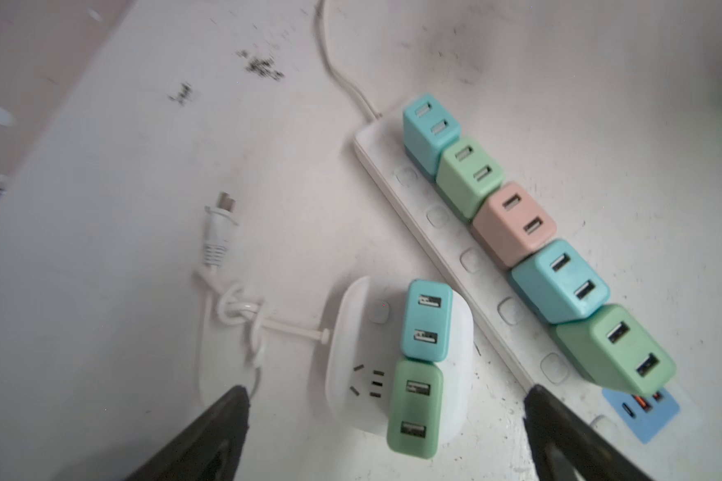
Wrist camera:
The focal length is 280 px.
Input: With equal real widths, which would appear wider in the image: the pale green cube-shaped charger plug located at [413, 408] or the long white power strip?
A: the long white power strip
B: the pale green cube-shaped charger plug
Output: B
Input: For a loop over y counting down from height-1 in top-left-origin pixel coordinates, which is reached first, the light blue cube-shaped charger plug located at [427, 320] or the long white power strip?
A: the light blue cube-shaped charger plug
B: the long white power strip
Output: A
